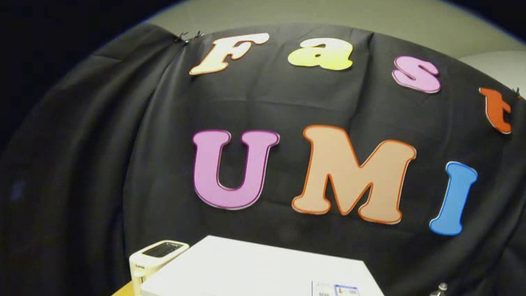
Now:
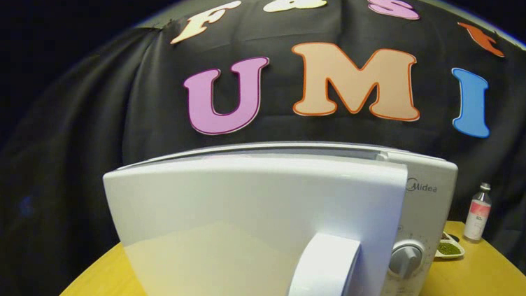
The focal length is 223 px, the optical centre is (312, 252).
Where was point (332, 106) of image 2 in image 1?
[326, 205]
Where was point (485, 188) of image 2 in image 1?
[442, 288]
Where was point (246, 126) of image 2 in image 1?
[246, 207]
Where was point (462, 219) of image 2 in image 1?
out of view
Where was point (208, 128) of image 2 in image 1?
[210, 198]
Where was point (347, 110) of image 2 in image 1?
[339, 210]
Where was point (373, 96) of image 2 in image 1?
[365, 198]
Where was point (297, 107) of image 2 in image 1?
[295, 202]
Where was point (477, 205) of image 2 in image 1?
out of view
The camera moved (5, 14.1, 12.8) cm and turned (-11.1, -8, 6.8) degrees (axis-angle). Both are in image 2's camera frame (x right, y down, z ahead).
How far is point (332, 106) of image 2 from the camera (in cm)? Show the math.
Same point in image 1: (326, 205)
Lens distortion: too large to triangulate
Depth ≈ 46.6 cm
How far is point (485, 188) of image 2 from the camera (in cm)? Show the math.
Same point in image 1: (442, 288)
Lens distortion: too large to triangulate
Depth ≈ 41.5 cm
